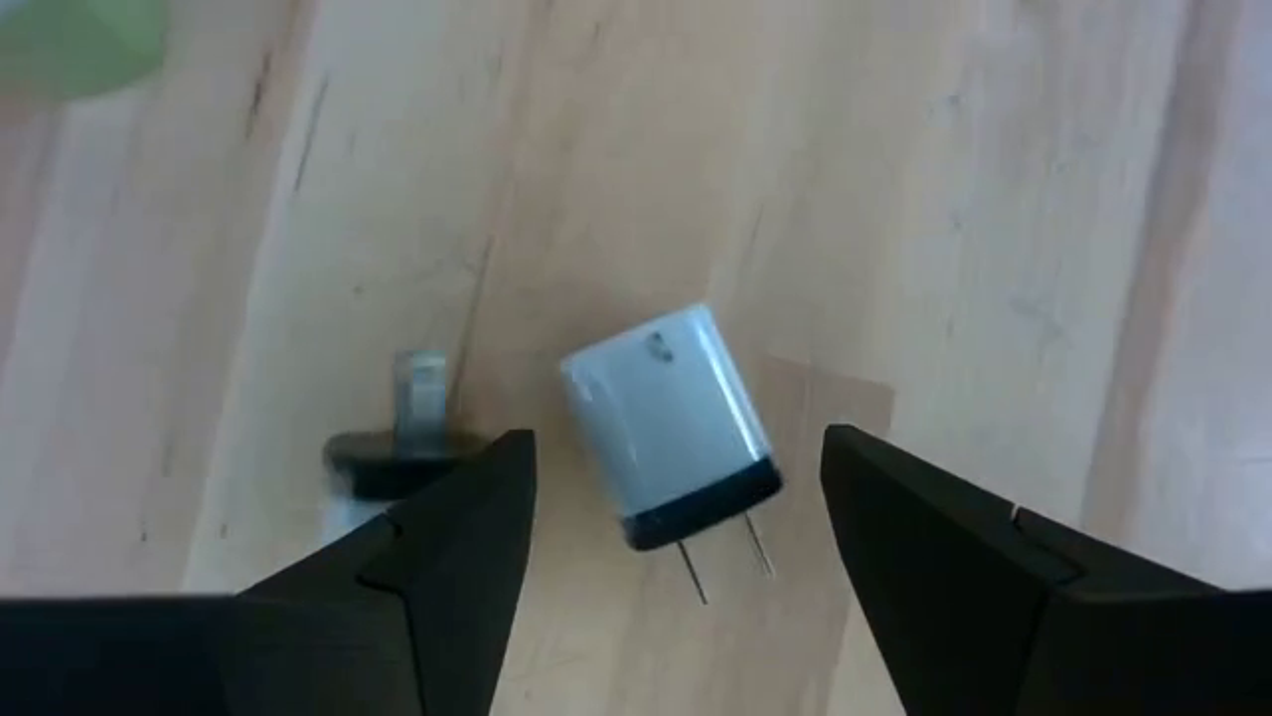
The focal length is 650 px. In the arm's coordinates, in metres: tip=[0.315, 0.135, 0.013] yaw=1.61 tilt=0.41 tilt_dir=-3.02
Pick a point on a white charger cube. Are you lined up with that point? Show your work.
White charger cube: pixel (666, 422)
Going straight down, the gripper lands at: (695, 465)
Offset right in the image ≈ -0.005 m
Offset up in the image ≈ 0.007 m
Image right, in the arm's axes = (cos(yaw), sin(yaw)) = (cos(1.61), sin(1.61)) = (-0.039, 0.999)
Image up, in the arm's axes = (-sin(yaw), cos(yaw)) = (-0.999, -0.039)
Move = offset right × image right + offset up × image up = -0.005 × (-0.039, 0.999) + 0.007 × (-0.999, -0.039) = (-0.007, -0.005) m
New position = tip + move = (0.315, 0.135) + (-0.007, -0.005) = (0.308, 0.130) m
Length of the move = √((-0.007)² + (-0.005)²) = 0.009 m
Lined up (within 0.02 m)? 0.009 < 0.02, so yes
